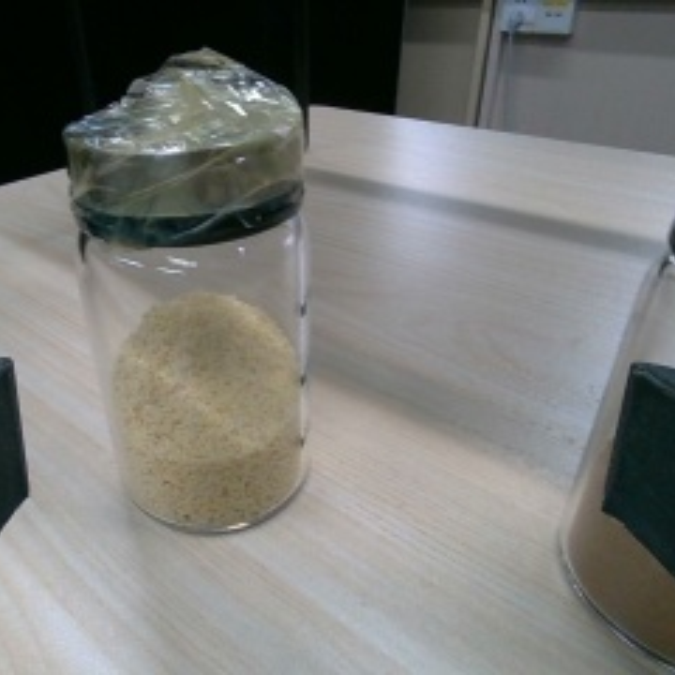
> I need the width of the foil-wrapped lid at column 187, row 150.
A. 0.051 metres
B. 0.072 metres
A
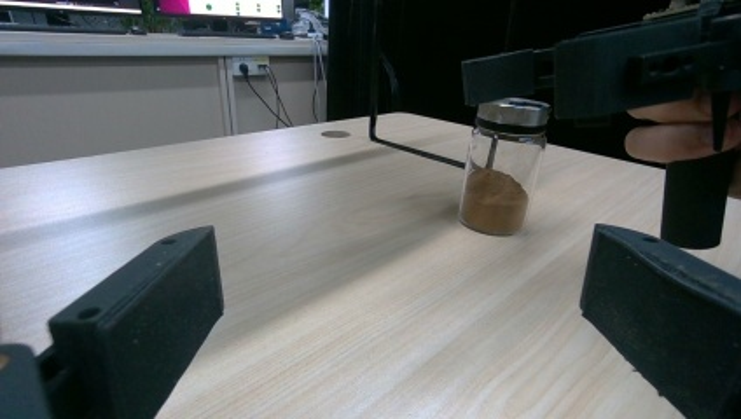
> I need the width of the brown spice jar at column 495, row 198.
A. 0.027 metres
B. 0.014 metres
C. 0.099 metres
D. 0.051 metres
D
